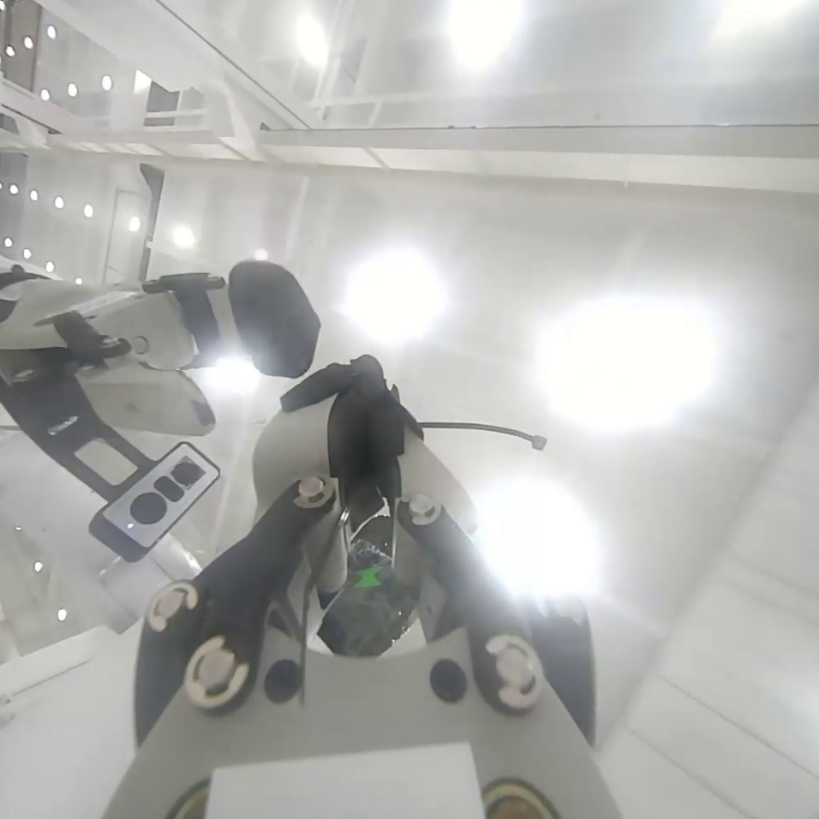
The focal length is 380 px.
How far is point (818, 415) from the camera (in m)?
1.588
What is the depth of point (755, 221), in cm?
175.9
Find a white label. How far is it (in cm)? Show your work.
Position in the image: (413, 805)
Endpoints: (208, 804), (481, 804)
Span in pixels = 481 - 208 = 273 px
True span: about 3.6 cm
Distance from the camera = focal length * true span / span in pixels = 380 * 3.6 / 273 = 5.0 cm
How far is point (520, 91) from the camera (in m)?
2.286
